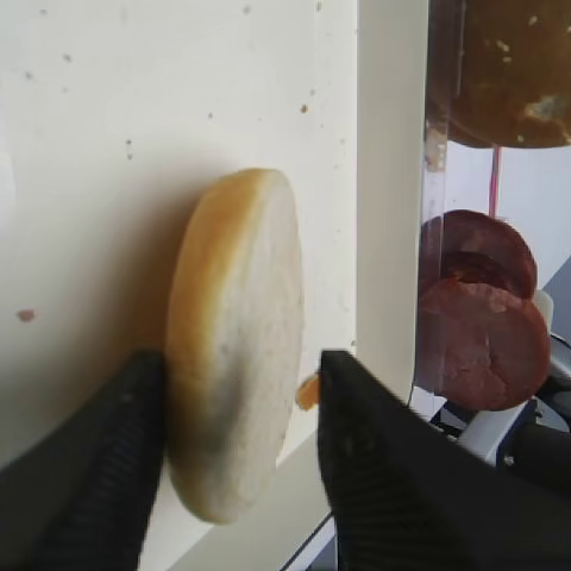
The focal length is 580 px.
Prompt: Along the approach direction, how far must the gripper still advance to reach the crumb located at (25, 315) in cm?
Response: Approx. 1.4cm

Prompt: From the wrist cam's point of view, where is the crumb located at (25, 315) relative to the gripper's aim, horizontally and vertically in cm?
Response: Left 4.8cm and up 1.1cm

